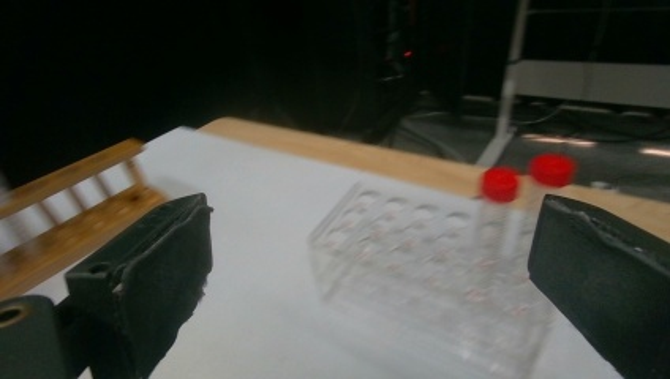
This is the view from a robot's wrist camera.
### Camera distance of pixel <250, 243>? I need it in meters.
I'd say 0.357 meters.

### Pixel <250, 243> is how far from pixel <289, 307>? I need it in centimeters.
Best guess: 9.5 centimeters.

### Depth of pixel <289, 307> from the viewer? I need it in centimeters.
Estimated at 28.8 centimeters.

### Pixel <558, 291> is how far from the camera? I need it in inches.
About 3.1 inches.

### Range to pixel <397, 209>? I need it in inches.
Roughly 10.5 inches.

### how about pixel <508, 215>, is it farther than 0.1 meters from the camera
yes

